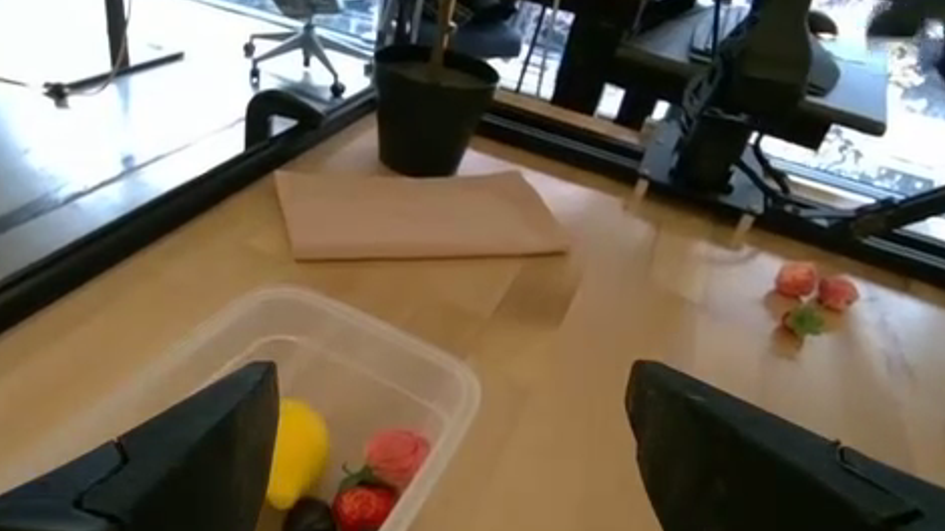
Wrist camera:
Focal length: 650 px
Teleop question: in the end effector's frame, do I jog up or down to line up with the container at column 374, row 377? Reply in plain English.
Move down.
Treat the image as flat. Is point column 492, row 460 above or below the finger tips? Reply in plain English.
In the image, point column 492, row 460 is below the finger tips.
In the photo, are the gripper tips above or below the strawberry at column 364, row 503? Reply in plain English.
The gripper tips appear above the strawberry at column 364, row 503 in the photo.
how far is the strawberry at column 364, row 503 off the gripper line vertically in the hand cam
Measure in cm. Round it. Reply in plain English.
About 13 cm down.
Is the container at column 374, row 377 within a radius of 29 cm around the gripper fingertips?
Yes.
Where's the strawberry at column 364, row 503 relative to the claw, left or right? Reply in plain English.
The answer is left.
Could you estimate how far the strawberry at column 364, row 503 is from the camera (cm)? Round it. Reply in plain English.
Its depth is about 28 cm.
